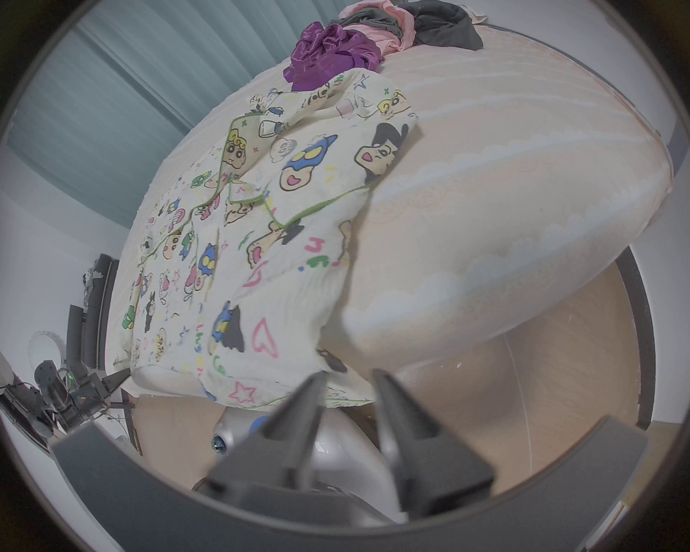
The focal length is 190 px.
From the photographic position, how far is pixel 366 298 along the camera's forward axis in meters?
0.106

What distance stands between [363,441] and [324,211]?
36.2 cm

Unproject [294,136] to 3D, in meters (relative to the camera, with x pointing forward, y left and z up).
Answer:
(0.194, 0.062, 0.173)

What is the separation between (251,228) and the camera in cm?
15.2

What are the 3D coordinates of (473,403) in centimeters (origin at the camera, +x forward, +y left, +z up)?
(37.4, -34.6, -34.0)

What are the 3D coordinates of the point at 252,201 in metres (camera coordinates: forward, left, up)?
(0.165, 0.090, 0.073)

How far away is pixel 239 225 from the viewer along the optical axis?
0.529 feet

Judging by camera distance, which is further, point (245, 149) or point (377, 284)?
point (245, 149)

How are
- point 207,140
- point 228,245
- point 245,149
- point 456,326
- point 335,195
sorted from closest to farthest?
point 456,326, point 335,195, point 228,245, point 245,149, point 207,140

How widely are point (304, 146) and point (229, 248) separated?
136 mm

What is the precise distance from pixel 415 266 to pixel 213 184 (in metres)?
0.304

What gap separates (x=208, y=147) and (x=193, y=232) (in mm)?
345

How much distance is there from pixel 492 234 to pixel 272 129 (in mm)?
256

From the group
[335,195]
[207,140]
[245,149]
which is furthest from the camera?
[207,140]

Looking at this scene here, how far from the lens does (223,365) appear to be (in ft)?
0.395

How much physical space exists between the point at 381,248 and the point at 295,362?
8.1 cm

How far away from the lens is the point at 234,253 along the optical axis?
0.150 meters

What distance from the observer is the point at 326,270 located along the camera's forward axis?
10.1cm

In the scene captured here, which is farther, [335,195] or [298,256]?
[335,195]

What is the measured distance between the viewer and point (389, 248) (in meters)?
0.108

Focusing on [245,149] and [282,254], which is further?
[245,149]

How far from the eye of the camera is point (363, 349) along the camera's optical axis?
0.107 meters

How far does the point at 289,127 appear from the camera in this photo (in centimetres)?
19.4
